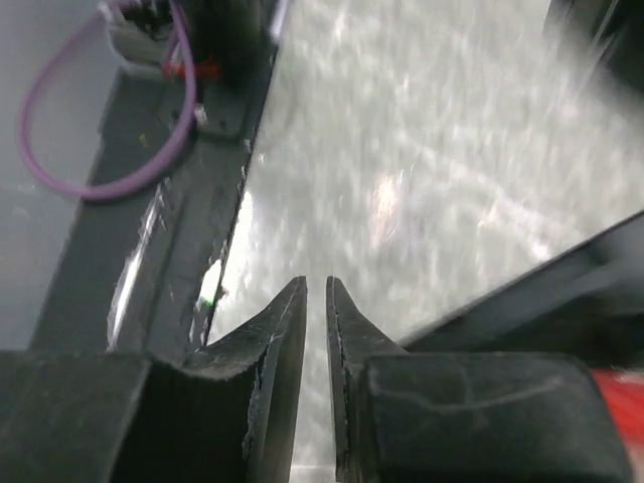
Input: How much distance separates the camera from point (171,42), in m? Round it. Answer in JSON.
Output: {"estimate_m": 0.35}
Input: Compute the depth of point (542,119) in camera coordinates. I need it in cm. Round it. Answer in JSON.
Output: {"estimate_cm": 38}
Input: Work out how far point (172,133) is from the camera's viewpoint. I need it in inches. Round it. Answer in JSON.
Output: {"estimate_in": 13}
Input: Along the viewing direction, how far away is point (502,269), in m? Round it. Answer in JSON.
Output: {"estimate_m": 0.33}
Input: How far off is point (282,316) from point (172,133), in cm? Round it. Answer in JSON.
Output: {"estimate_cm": 28}
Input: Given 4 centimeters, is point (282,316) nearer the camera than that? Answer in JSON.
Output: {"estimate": false}
